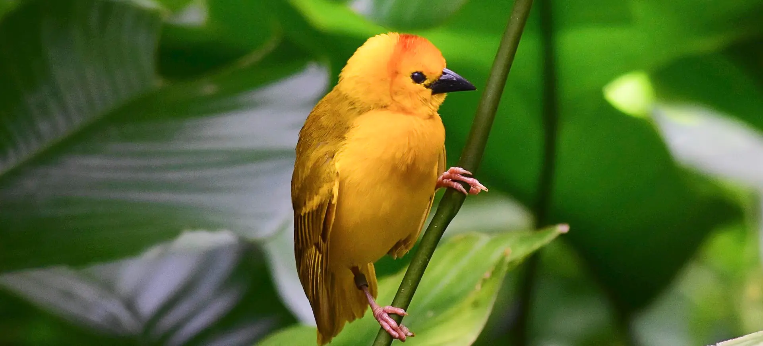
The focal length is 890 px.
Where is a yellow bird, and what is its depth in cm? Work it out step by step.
Pixel: (369, 175)
Endpoints: (321, 345), (408, 35)
Size in pixels = √((408 − 321)² + (345 − 35)²) = 322 px
Real size ≈ 12.3 cm
Depth = focal length × real size ÷ size in pixels = 890 × 12.3 ÷ 322 = 34.0 cm
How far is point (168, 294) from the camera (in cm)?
46.5
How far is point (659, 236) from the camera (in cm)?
46.2
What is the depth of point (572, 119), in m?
0.432
